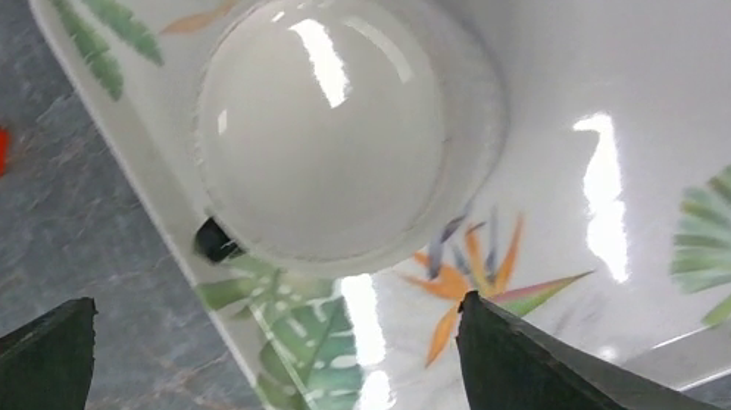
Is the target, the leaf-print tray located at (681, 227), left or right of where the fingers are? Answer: Right
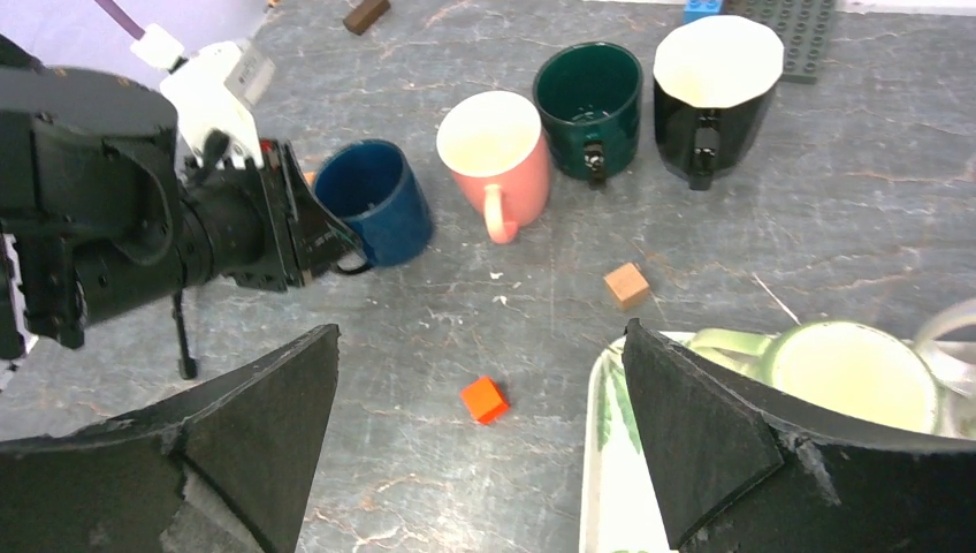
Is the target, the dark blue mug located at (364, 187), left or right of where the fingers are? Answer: Left
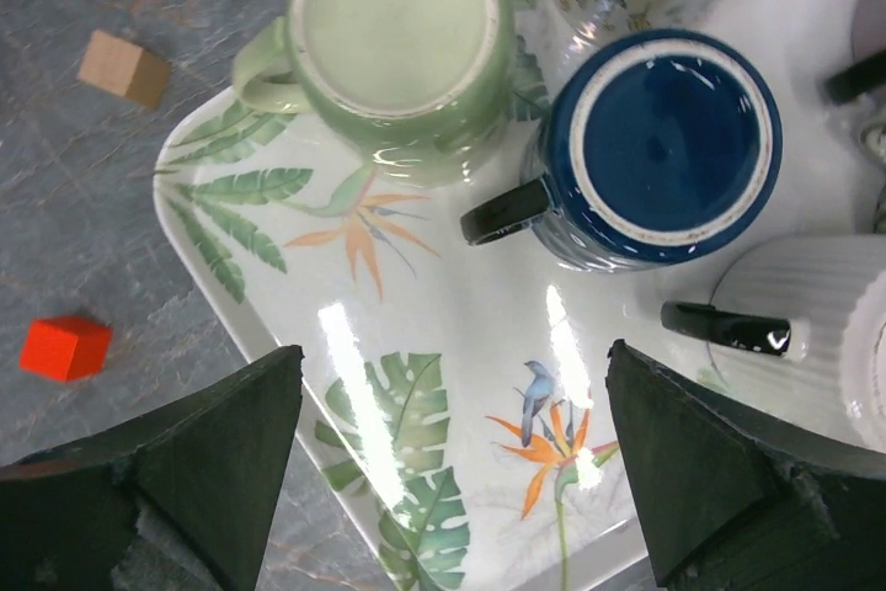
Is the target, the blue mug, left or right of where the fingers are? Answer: Right
